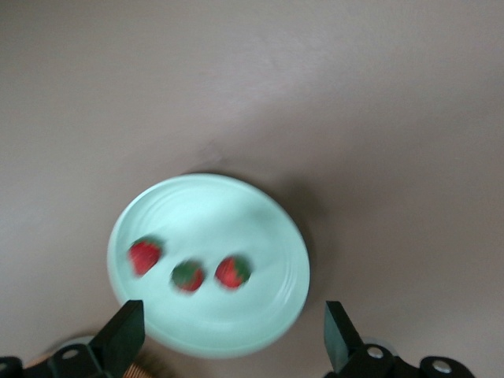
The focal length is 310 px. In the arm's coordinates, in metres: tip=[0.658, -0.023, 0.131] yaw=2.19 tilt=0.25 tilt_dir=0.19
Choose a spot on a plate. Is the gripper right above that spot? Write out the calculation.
Plate: at (268, 229)
Spot straight below the gripper: (258, 213)
Gap right in the image ≈ 0.010 m
Gap up in the image ≈ -0.017 m
Image right, in the arm's axes = (cos(yaw), sin(yaw)) = (cos(2.19), sin(2.19)) = (-0.580, 0.814)
Image up, in the arm's axes = (-sin(yaw), cos(yaw)) = (-0.814, -0.580)
Move = gap right × image right + gap up × image up = 0.010 × (-0.580, 0.814) + (-0.017) × (-0.814, -0.580) = (0.008, 0.018) m
Target = tip + move = (0.658, -0.023) + (0.008, 0.018) = (0.666, -0.005) m
Length of the move = √(0.008² + 0.018²) = 0.01970 m
Lined up (within 0.02 m)? 0.01970 < 0.02, so yes
